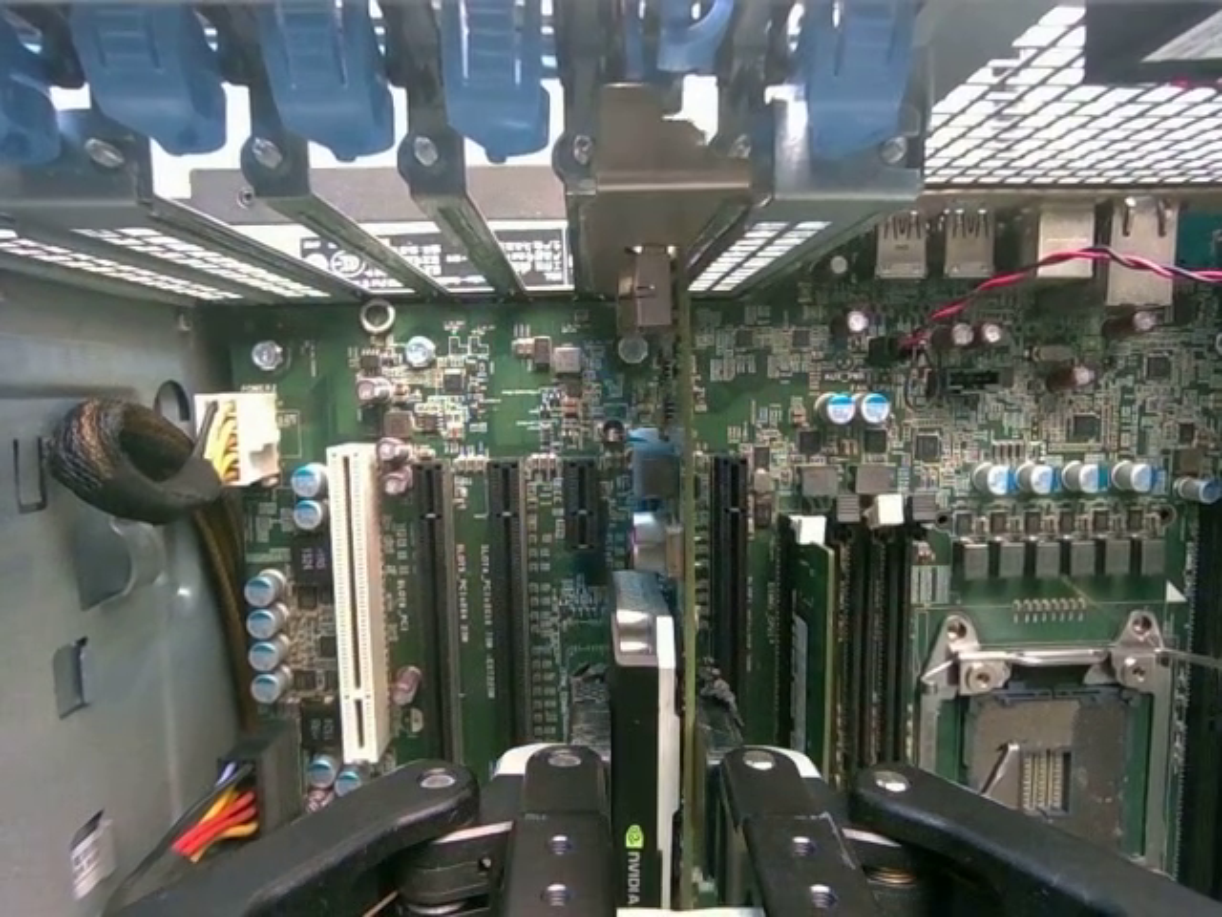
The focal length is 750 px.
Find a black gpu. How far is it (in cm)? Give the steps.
Position in the image: (644, 755)
Edge pixels: (611, 738), (678, 738)
Apparent span = 678 − 611 = 67 px
True span ≈ 1.2 cm
Depth = focal length × true span / apparent span = 750 × 1.2 / 67 = 13.4 cm
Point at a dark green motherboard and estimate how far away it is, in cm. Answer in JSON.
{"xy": [573, 411], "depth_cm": 20.9}
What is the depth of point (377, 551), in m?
0.206
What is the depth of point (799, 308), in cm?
20.7
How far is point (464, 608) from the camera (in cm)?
21.3
